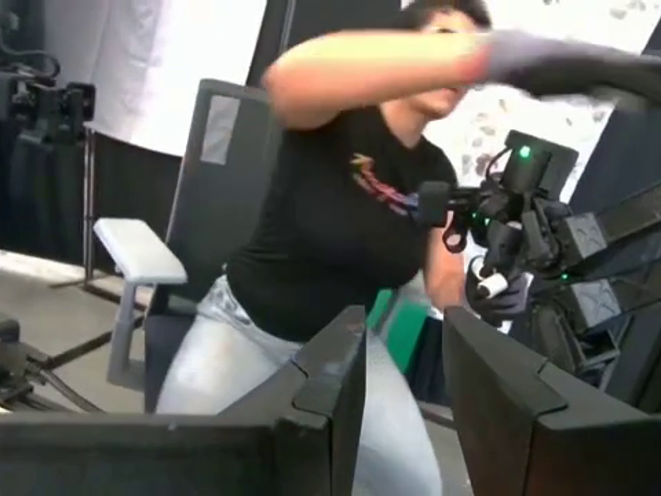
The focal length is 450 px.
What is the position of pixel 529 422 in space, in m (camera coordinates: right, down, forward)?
(0.028, 0.025, 0.060)

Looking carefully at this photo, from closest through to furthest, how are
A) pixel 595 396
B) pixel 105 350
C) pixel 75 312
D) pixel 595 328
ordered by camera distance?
pixel 595 396, pixel 595 328, pixel 105 350, pixel 75 312

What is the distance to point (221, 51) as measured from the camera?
2.082 meters

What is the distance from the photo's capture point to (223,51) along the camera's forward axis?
2080 millimetres

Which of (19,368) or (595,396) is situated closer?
(595,396)

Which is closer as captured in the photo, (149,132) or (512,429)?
(512,429)

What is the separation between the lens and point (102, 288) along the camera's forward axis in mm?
2480

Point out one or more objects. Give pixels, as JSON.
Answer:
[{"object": "person", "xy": [324, 236]}]

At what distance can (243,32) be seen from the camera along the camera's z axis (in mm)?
2050

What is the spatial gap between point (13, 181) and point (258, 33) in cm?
151.1

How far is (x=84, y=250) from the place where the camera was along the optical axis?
2.468 metres

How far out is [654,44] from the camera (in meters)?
1.460

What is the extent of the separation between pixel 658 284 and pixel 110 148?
2.421 metres

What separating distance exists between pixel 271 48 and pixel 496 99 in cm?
102.0

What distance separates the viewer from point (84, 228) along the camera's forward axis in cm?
243.1

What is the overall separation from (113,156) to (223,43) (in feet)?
2.606

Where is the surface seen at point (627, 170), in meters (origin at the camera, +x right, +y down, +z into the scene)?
(1.109, -0.291, 1.571)

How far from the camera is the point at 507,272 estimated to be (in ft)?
1.383
